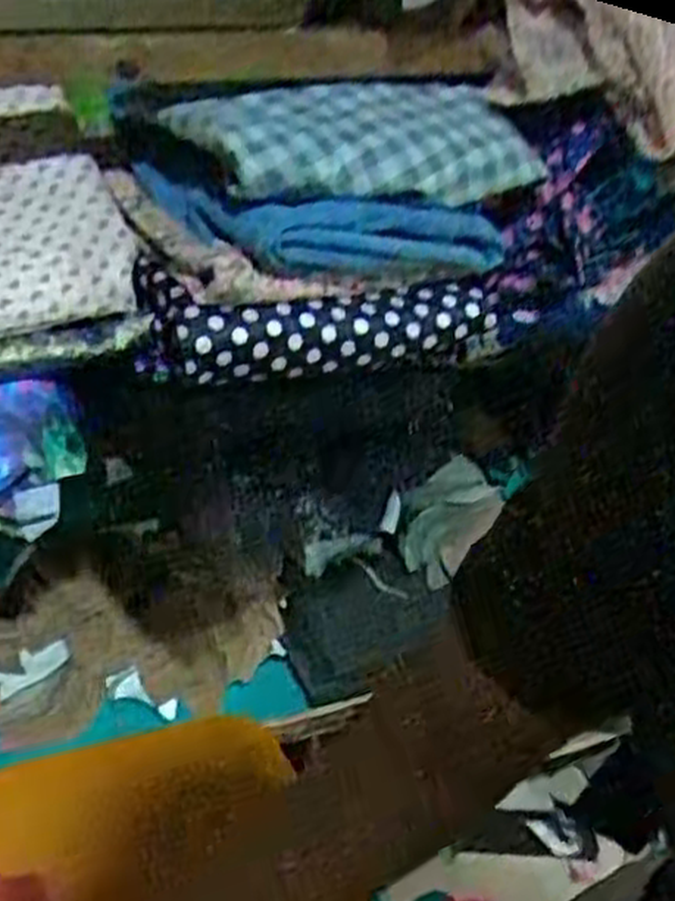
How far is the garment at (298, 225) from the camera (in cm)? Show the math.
Edge pixels: (154, 202), (502, 253)
Actual span: about 23.7 cm
Span in the image = sqrt((502 - 154)^2 + (253 - 202)^2) = 352 px
Focal length: about 990 px
Distance = focal length * actual span / span in the image = 990 * 23.7 / 352 = 66.7 cm
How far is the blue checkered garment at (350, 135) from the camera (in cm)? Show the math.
Edge pixels: (170, 133), (522, 135)
Actual span: about 22.4 cm
Span in the image = sqrt((522 - 170)^2 + (135 - 133)^2) = 352 px
Distance = focal length * actual span / span in the image = 990 * 22.4 / 352 = 63.0 cm
